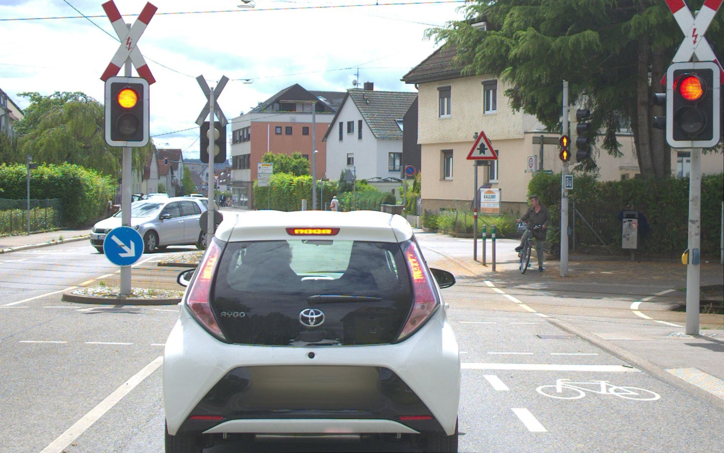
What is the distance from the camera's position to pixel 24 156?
66444 mm

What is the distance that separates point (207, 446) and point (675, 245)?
23878 millimetres

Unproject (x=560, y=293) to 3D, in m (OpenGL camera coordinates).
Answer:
(3.72, -1.32, -23.90)

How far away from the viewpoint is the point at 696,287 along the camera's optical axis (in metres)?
24.8

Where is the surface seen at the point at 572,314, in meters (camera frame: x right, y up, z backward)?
(3.30, -1.42, -20.01)

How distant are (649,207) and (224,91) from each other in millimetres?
10479

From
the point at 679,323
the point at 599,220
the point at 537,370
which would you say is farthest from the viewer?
the point at 599,220

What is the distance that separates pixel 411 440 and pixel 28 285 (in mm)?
17401

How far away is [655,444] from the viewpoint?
8.42 m

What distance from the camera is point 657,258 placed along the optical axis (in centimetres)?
2959

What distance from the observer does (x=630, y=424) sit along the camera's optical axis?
9162 mm

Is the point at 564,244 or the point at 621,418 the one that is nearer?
the point at 621,418

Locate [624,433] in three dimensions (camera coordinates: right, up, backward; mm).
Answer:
(1793, -1421, -8750)

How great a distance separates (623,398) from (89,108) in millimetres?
66084

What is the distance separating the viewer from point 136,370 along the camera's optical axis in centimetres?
1165

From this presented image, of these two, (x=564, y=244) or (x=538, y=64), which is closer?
(x=538, y=64)

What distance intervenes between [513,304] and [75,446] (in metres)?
14.0

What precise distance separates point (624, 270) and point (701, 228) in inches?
92.5

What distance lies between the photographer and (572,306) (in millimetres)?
21308

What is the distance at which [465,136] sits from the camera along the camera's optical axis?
57.2m

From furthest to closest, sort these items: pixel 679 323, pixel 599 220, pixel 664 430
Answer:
pixel 599 220 > pixel 679 323 > pixel 664 430

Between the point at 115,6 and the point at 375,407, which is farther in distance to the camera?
the point at 115,6

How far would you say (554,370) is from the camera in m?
12.3
